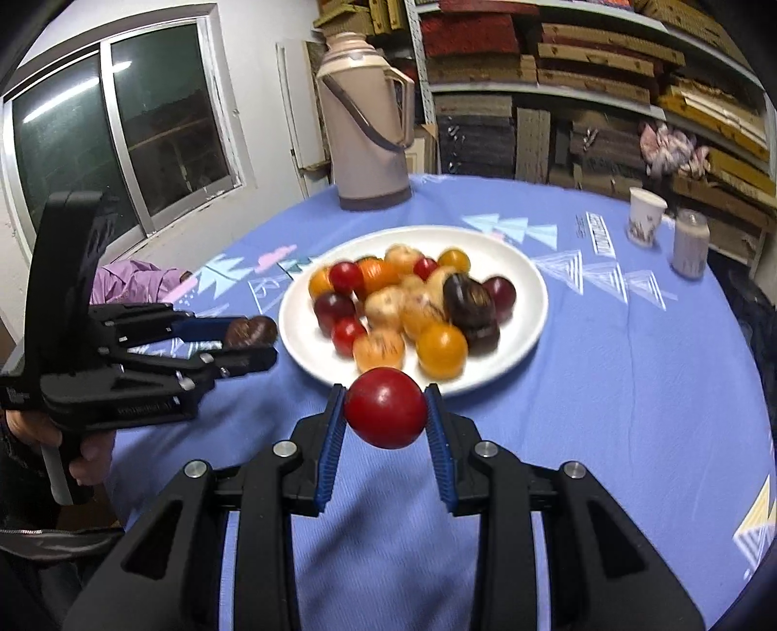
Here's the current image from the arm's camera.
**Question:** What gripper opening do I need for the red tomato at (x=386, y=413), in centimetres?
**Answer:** 3.2 cm

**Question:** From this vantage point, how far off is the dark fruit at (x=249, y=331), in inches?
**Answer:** 7.1 in

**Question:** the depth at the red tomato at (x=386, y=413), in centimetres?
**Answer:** 10.2 cm

